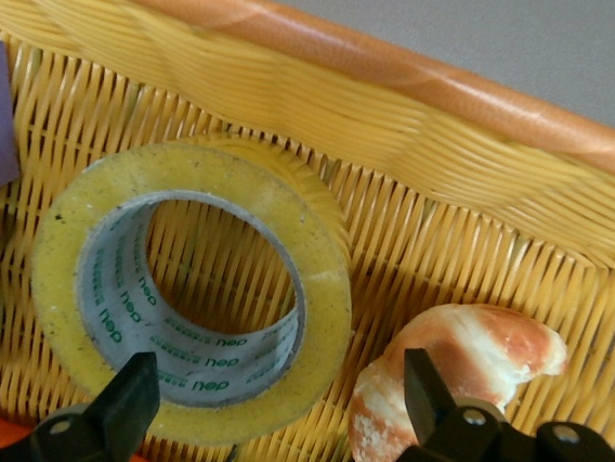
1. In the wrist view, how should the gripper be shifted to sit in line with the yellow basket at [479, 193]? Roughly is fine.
3 inches to the right, 3 inches up
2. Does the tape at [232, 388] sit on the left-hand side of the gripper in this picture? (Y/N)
Y
